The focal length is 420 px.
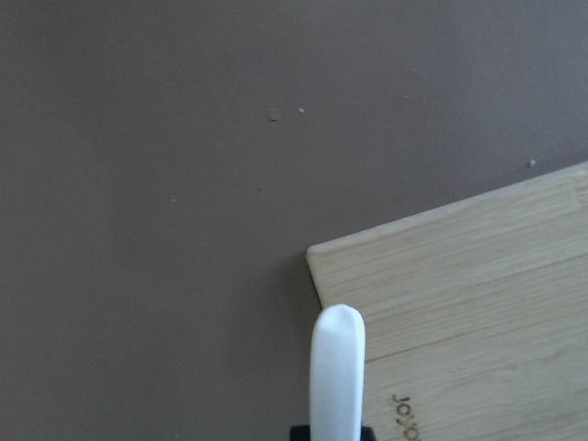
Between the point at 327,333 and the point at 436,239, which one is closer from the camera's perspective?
the point at 327,333

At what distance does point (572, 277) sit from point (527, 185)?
51 millimetres

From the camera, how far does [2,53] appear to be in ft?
0.78

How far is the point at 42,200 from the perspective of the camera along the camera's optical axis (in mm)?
242

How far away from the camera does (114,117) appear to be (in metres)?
0.24

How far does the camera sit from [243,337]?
0.24m

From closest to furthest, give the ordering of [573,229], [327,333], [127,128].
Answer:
[327,333], [573,229], [127,128]

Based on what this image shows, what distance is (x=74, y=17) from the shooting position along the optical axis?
233 millimetres

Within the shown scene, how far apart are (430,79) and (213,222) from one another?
0.14m

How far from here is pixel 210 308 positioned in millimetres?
240

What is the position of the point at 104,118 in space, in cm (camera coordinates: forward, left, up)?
(23.6, 10.6, 5.6)

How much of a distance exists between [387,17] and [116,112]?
155mm

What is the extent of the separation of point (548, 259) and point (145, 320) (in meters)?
0.22

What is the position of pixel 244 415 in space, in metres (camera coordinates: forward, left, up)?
(0.243, 0.029, -0.113)

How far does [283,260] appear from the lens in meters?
0.23

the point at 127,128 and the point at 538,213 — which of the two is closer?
the point at 538,213

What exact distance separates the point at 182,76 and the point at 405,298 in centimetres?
16.7

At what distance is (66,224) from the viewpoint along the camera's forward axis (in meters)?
0.24

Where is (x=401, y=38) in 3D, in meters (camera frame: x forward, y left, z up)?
(0.222, -0.055, 0.095)

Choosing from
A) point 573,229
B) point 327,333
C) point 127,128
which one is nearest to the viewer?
point 327,333

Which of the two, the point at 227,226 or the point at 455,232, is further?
the point at 227,226

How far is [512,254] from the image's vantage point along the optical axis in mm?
210

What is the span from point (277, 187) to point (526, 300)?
0.456ft
